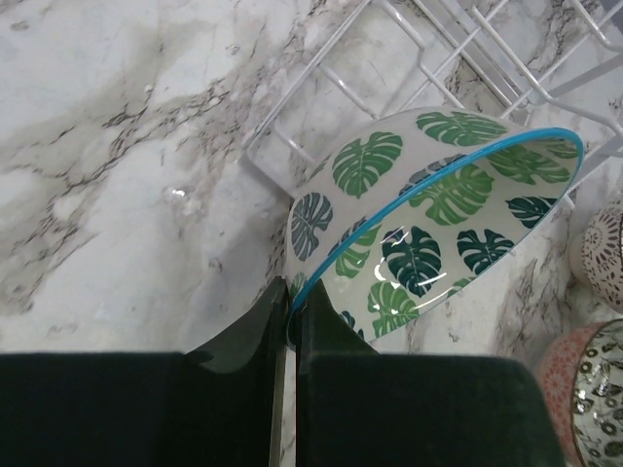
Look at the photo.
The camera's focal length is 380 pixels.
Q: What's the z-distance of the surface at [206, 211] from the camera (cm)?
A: about 21.5 centimetres
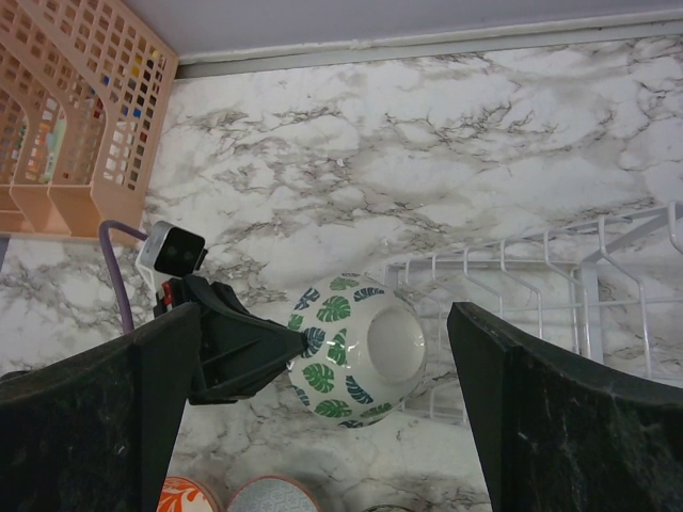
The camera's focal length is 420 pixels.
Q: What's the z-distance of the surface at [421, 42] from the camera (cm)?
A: about 53.8 centimetres
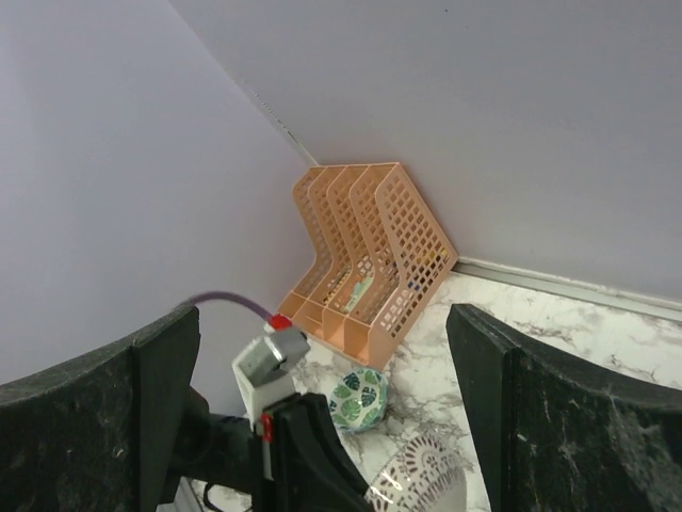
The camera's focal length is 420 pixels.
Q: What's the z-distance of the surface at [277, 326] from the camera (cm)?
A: about 32.9 centimetres
